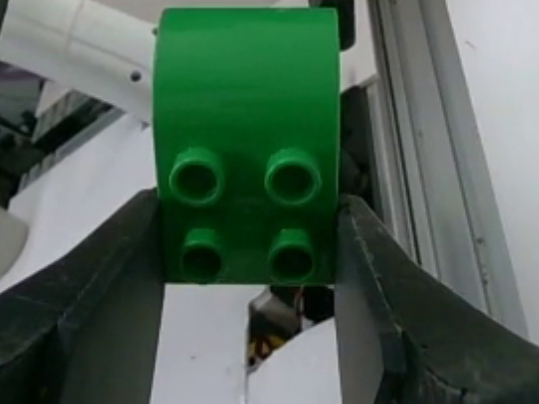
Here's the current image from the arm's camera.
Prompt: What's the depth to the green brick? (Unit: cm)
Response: 13.5 centimeters from the camera.

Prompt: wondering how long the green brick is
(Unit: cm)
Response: around 4.9 centimeters

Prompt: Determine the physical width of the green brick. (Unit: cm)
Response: Around 3.2 centimeters, I'd say.

